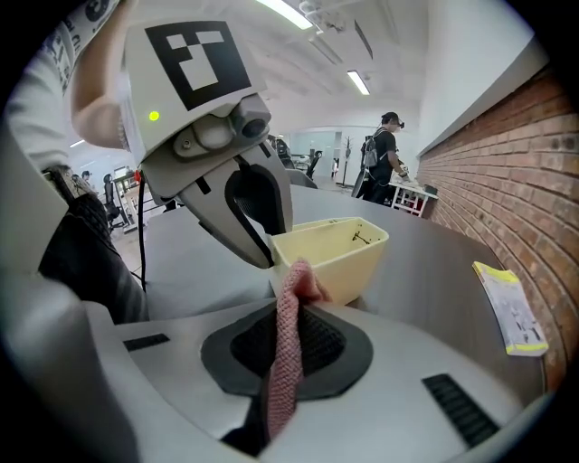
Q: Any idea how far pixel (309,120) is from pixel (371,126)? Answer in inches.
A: 90.2 inches.
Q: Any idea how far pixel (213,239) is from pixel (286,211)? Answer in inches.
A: 10.1 inches.
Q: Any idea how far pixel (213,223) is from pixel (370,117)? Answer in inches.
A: 232.7 inches.
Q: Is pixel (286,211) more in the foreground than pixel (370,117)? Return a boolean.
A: True
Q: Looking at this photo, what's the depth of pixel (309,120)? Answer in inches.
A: 172.6 inches.
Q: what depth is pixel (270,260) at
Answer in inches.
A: 4.9 inches.
